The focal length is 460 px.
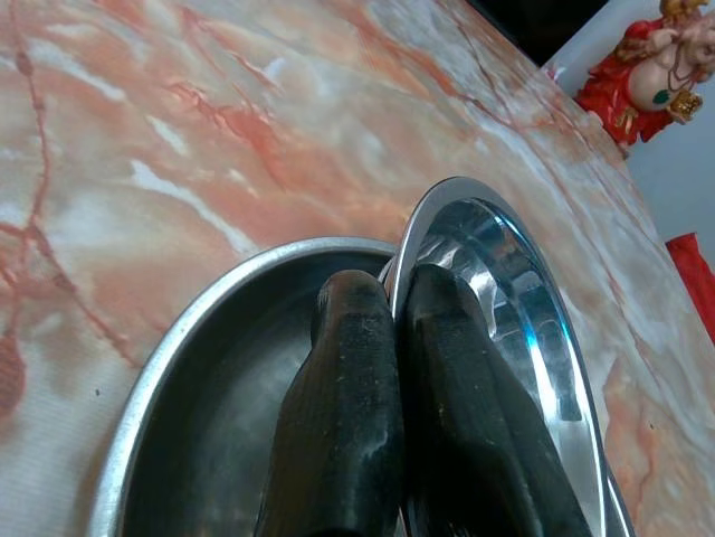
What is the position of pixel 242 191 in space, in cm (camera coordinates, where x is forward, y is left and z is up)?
(20.1, 5.4, 3.4)

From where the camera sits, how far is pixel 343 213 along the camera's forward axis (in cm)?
23.4

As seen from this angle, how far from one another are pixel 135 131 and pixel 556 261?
31.0 centimetres

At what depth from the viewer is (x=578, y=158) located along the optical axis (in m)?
0.578

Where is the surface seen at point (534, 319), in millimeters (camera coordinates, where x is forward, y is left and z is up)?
(193, -73, -22)

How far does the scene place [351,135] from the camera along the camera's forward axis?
280mm

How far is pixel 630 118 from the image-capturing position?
1.306 metres

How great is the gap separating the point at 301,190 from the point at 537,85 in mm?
586

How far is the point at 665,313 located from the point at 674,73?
1.075 m

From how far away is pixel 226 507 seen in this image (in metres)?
0.122

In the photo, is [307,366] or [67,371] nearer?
[307,366]

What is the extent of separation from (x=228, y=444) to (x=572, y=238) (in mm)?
372

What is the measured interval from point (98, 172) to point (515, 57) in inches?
27.08

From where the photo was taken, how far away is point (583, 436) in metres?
0.188

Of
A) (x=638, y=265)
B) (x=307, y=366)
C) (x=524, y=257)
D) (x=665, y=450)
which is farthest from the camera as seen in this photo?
(x=638, y=265)

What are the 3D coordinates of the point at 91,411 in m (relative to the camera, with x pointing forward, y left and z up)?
(0.123, 0.075, -0.039)

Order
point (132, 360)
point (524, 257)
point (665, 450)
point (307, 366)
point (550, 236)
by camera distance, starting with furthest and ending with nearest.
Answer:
point (550, 236)
point (665, 450)
point (524, 257)
point (132, 360)
point (307, 366)

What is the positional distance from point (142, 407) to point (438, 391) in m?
0.073

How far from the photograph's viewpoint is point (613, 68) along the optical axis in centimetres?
125.2

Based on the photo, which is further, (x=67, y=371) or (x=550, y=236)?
(x=550, y=236)

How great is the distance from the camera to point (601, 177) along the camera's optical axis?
1.984 ft

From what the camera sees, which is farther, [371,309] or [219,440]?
[219,440]

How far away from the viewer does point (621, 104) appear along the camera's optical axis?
1.280 m
